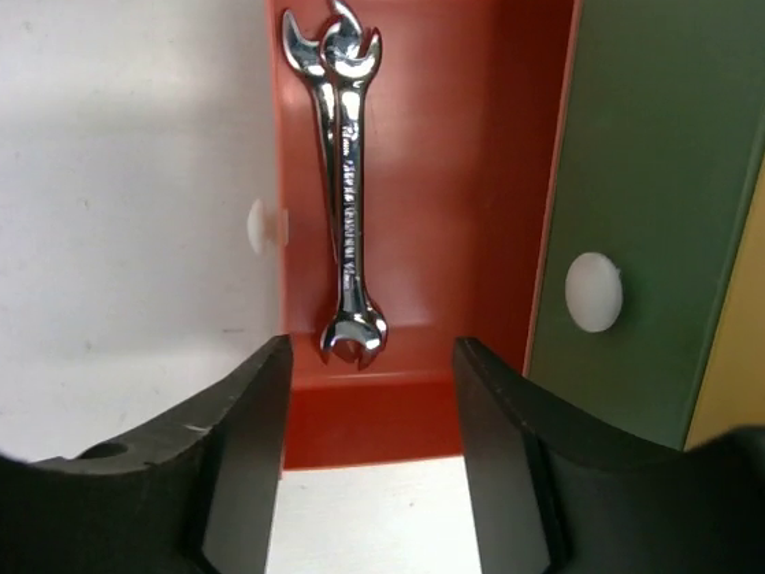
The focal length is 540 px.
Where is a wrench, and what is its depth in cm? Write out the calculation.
Pixel: (357, 330)
Edges: (353, 34), (353, 360)
Span in the image = 360 - 34 = 326 px
Actual span ~ 14.4 cm
Distance = focal length * actual span / span in the image = 540 * 14.4 / 326 = 23.9 cm
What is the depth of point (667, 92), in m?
0.125
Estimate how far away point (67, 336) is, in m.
0.233
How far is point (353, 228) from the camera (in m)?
0.234
